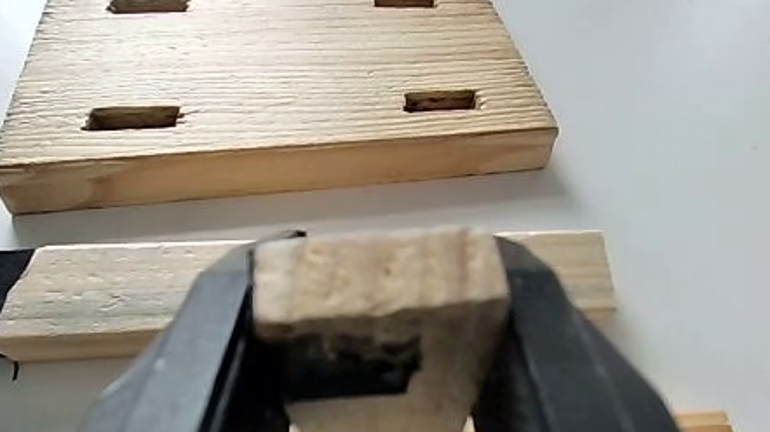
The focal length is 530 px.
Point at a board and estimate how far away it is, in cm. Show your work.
Position in the image: (162, 91)
Edges: (10, 102), (521, 61)
Size in the image = √((521 − 10)² + (102 − 61)²) = 513 px
True size ≈ 20.5 cm
Distance from the camera = focal length × true size ÷ size in the image = 530 × 20.5 ÷ 513 = 21.2 cm
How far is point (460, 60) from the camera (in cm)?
23.4
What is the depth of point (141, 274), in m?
0.162
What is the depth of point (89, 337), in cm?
15.1
